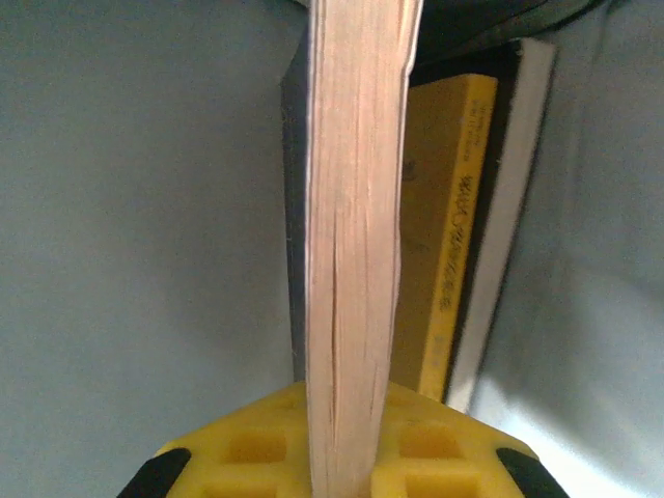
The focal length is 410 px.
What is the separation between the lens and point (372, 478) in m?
0.055

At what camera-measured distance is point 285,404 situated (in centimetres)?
7.8

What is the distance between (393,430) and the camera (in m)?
0.068

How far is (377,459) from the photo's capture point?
0.059 meters

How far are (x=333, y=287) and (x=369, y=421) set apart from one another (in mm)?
19

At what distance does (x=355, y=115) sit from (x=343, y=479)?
0.047 m

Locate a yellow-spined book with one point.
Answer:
[457,218]

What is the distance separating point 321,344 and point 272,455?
0.030 meters

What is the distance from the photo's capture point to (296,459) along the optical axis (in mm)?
61

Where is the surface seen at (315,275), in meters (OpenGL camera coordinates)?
(-0.002, -0.003, -0.050)

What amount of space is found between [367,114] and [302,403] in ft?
0.181

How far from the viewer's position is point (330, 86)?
48 millimetres

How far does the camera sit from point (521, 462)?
57mm

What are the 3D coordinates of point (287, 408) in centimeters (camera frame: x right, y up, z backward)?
(-0.8, -2.9, -7.6)

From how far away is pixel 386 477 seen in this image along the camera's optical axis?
0.055 meters
